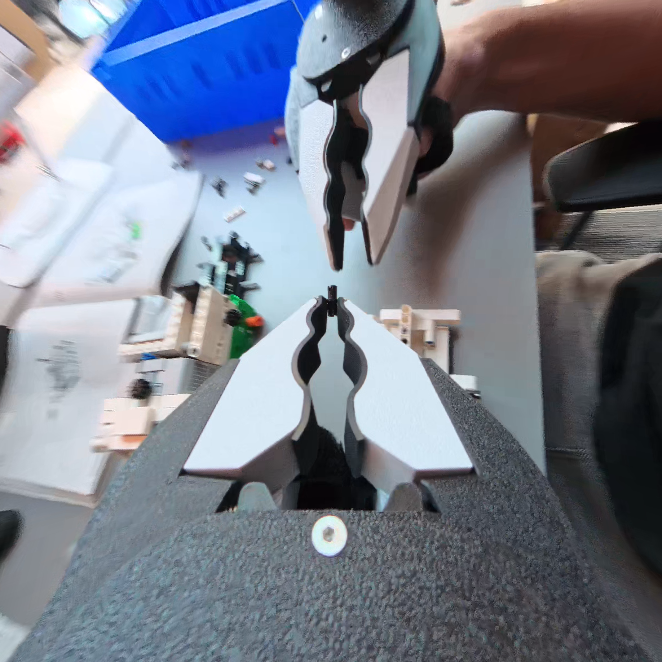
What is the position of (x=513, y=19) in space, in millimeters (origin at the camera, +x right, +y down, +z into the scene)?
(128, -218, 204)

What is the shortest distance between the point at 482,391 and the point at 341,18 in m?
0.23

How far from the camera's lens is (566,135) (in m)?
0.66

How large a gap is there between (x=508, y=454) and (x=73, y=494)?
346 millimetres

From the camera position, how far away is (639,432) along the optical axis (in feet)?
0.78

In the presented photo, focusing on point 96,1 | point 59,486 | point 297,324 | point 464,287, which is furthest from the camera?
point 96,1

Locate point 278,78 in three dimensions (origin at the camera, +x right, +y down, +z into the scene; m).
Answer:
(-0.059, -0.287, 0.334)

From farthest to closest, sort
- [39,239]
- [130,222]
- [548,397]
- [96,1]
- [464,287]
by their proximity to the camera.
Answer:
1. [96,1]
2. [39,239]
3. [130,222]
4. [548,397]
5. [464,287]

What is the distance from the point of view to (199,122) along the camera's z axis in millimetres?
404

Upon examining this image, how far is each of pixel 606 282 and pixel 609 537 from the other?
0.26m

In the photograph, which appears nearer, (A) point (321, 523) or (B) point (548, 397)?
(A) point (321, 523)

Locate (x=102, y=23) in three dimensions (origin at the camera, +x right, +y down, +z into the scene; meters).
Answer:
(-1.551, -2.094, 2.025)

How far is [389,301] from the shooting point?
235 mm

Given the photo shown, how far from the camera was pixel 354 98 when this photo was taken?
18.1 cm

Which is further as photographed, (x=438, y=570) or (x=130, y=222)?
(x=130, y=222)

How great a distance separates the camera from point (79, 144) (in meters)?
0.55

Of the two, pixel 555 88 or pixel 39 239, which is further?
pixel 39 239

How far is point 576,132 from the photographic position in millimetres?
650

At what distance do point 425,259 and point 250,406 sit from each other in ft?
0.67

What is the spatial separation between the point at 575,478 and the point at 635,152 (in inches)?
12.31

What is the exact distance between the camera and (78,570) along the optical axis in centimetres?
4.9

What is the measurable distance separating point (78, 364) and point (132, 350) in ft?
0.47

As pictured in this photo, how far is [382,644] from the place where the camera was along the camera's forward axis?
3.8cm
